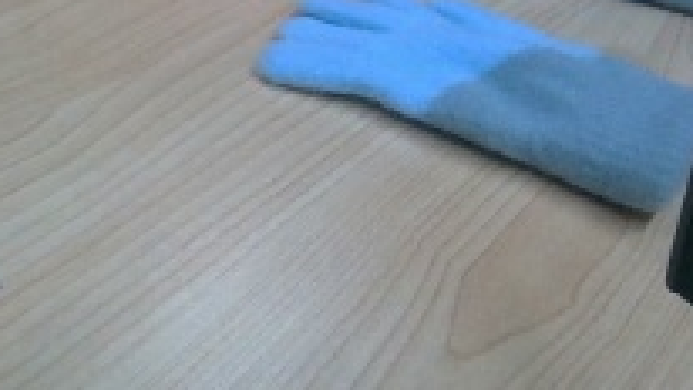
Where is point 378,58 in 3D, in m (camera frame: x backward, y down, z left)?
(-0.228, -0.043, -0.010)

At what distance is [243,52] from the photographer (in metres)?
0.241

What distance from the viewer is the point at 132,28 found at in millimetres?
245

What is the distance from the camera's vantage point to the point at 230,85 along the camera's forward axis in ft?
0.740

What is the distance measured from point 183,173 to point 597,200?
11.0cm

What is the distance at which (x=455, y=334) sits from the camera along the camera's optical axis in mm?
164

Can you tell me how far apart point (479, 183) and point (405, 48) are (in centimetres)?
5.5

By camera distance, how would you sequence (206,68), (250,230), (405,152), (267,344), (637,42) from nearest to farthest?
(267,344) < (250,230) < (405,152) < (206,68) < (637,42)

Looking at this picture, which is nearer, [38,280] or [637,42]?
[38,280]

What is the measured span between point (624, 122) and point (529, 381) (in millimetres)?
85

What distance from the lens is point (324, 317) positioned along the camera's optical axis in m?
0.163

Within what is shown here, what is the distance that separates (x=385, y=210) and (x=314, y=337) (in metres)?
0.045

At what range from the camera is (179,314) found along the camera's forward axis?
0.519 feet

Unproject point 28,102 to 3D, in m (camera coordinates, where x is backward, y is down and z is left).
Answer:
(-0.208, -0.027, 0.095)

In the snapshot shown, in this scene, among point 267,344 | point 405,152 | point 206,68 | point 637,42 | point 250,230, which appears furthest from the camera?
point 637,42

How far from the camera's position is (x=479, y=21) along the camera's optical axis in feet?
0.826

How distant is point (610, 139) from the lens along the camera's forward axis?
7.97 inches

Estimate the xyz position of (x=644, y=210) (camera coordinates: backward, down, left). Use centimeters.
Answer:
(-20.0, 0.3, -7.6)

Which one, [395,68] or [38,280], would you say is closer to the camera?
[38,280]

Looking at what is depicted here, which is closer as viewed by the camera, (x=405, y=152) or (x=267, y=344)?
(x=267, y=344)

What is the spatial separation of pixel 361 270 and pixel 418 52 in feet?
0.288

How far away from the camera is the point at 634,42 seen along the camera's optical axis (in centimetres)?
27.1
